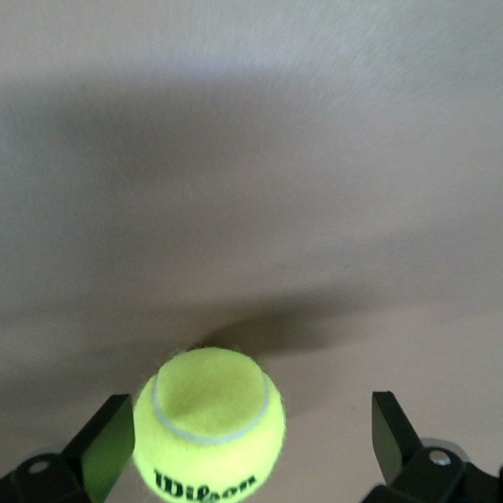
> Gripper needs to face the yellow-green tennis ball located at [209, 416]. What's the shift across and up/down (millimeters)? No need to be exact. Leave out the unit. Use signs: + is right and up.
(-17, -2)
